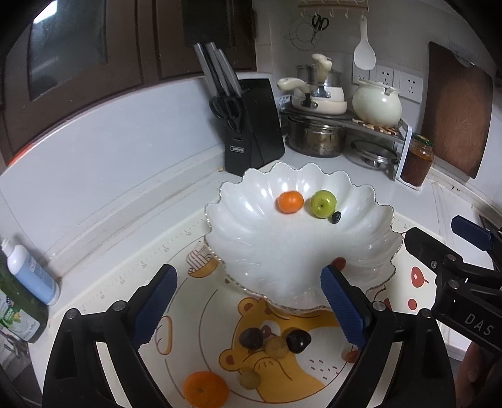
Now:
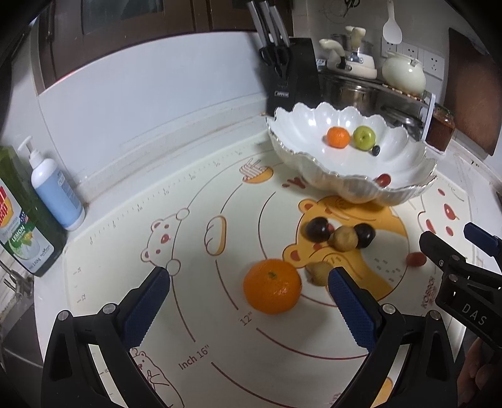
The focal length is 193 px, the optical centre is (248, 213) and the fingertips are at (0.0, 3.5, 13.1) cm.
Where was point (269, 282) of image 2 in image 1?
[198, 395]
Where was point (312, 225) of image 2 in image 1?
[245, 337]
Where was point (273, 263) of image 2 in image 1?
[201, 379]
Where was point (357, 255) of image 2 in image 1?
[291, 358]
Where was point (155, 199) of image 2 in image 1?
[113, 287]
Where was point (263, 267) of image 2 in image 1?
[193, 381]
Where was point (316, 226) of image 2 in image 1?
[248, 339]
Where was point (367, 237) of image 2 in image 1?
[301, 345]
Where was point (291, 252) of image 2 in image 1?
[226, 356]
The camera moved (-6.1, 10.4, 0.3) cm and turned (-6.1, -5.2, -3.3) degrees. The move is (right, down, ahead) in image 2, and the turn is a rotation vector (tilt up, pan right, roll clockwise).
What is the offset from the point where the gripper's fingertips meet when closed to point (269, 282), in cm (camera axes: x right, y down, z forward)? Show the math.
In image 1: (198, 395)
Lens distortion: too large to triangulate
Estimated depth ≈ 13.5 cm
Right of the camera ≈ 1.5 cm
Down from the camera ≈ 5.0 cm
Offset = (right, down, depth) - fingertips = (1.5, 5.0, 13.5) - (0.0, 3.5, 13.1) = (1.5, 1.5, 0.4) cm
Would the fingertips close on that exact spot? maybe
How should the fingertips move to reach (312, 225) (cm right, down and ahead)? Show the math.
In image 1: (245, 337)
Lens distortion: too large to triangulate
Estimated depth ≈ 19.0 cm
Right of the camera ≈ 6.5 cm
Down from the camera ≈ 1.3 cm
Offset = (right, down, depth) - fingertips = (6.5, 1.3, 19.0) - (0.0, 3.5, 13.1) = (6.5, -2.2, 5.9) cm
Would the fingertips close on that exact spot? no
